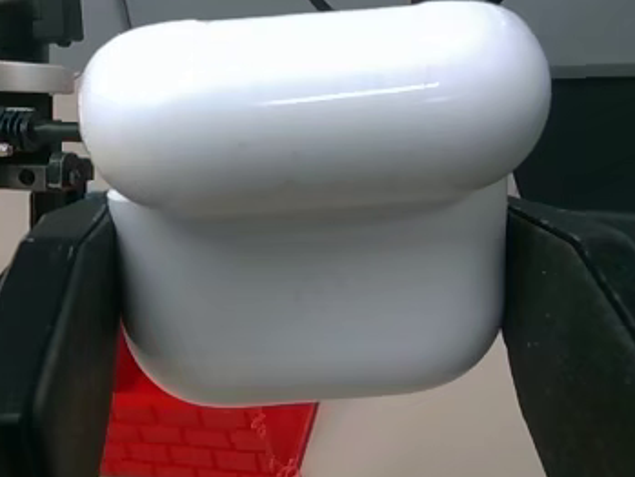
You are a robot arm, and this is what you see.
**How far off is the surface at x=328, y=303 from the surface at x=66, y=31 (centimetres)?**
19.6 cm

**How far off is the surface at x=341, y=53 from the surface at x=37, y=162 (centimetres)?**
15.5 cm

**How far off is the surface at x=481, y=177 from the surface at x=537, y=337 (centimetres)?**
2.1 cm

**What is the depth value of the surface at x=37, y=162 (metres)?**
0.203 m

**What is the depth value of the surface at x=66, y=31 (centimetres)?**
24.3 cm

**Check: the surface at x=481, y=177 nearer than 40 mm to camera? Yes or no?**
no

